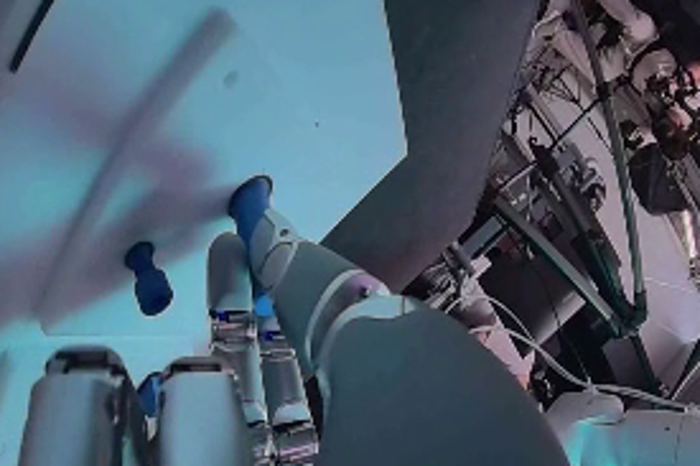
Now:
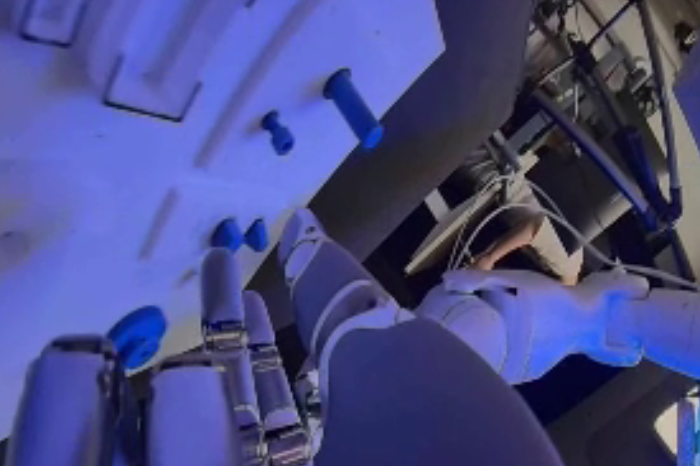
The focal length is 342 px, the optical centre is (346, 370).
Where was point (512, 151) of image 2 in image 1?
[466, 257]
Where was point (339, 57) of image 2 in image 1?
[251, 157]
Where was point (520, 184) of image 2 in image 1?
[473, 288]
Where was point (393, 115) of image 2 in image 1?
[336, 238]
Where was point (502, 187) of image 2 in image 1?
[456, 289]
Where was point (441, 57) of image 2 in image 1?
[401, 164]
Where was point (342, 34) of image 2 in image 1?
[254, 121]
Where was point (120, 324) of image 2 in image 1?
out of view
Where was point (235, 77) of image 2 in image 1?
[66, 193]
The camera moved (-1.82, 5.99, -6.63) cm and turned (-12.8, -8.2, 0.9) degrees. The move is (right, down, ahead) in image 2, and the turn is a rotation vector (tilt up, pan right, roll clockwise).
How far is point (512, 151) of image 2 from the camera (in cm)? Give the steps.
Match in image 1: (466, 257)
Lens distortion: too large to triangulate
Depth by eye ≈ 107.7 cm
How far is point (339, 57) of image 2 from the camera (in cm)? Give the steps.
Match in image 1: (251, 157)
Lens distortion: too large to triangulate
Depth by eye ≈ 17.9 cm
